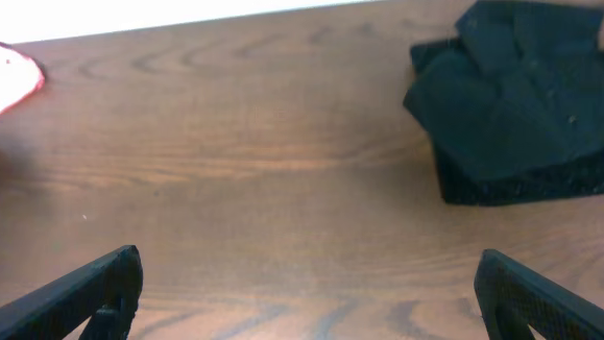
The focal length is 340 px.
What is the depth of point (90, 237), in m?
0.481
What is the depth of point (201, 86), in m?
0.592
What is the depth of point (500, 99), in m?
0.379
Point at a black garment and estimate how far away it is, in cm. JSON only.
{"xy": [514, 86], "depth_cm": 37.5}
